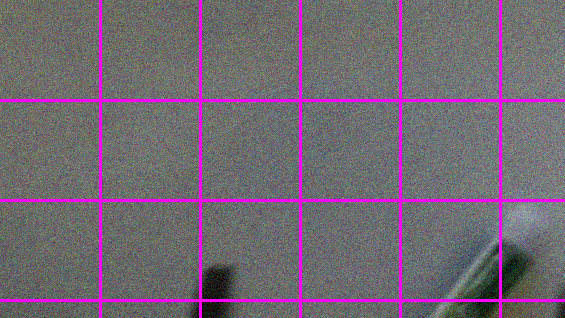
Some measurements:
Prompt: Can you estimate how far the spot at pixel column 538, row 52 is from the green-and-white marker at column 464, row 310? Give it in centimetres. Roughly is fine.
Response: 11 cm

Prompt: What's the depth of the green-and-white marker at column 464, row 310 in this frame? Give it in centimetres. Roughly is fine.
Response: 23 cm

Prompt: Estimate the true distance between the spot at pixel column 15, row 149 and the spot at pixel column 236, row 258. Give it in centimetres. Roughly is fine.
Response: 10 cm

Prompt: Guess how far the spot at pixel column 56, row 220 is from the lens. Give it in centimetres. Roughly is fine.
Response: 25 cm

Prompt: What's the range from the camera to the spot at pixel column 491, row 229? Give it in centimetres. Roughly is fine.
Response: 25 cm

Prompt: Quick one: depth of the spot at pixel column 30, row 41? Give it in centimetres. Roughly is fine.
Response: 25 cm

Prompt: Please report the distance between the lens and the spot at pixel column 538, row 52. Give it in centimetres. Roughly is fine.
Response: 25 cm

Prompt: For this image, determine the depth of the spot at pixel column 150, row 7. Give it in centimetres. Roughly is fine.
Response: 25 cm

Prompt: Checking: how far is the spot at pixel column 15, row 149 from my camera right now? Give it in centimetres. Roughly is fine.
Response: 25 cm

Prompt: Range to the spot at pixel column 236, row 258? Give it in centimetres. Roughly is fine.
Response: 25 cm

